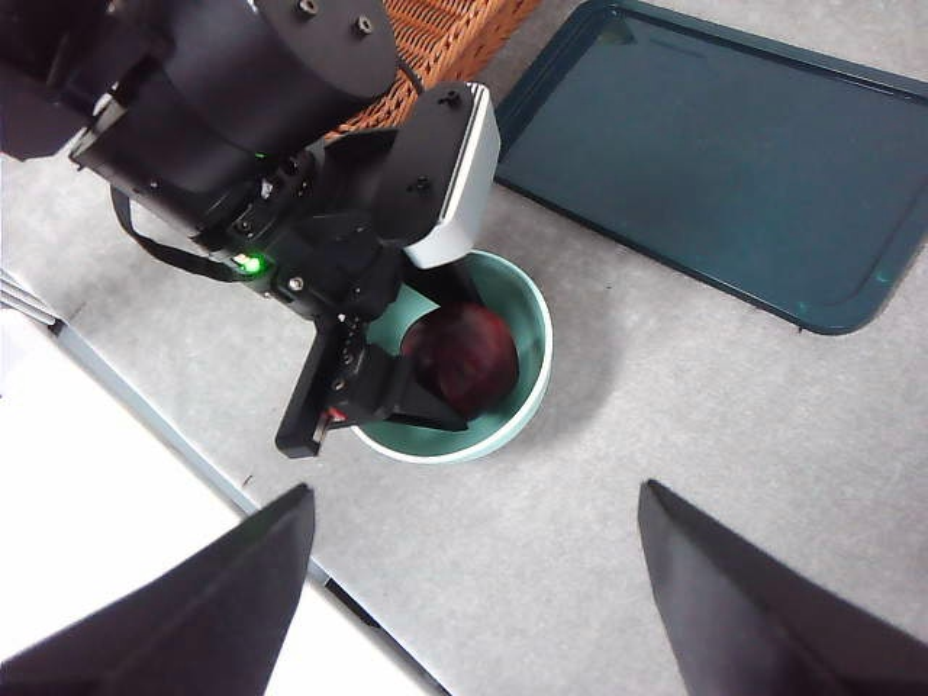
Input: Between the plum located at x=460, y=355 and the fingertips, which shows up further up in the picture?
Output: The plum located at x=460, y=355.
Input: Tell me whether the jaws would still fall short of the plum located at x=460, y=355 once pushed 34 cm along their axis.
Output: No.
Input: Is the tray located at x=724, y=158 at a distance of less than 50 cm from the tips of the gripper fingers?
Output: Yes.
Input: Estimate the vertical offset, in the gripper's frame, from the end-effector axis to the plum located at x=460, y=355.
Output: 4.6 cm down.
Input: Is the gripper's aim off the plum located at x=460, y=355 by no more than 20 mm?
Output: No.
